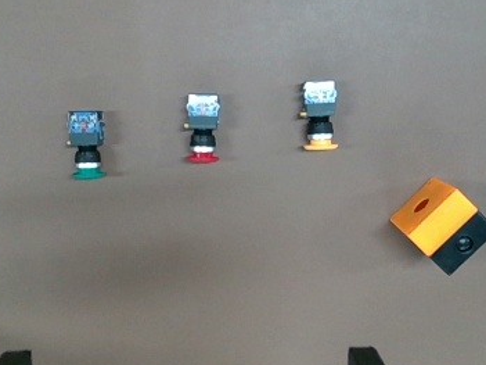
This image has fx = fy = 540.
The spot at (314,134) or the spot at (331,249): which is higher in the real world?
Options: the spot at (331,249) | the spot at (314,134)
the spot at (314,134)
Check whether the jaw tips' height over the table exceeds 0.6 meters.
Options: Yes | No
No
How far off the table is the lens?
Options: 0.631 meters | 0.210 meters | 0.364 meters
0.631 meters
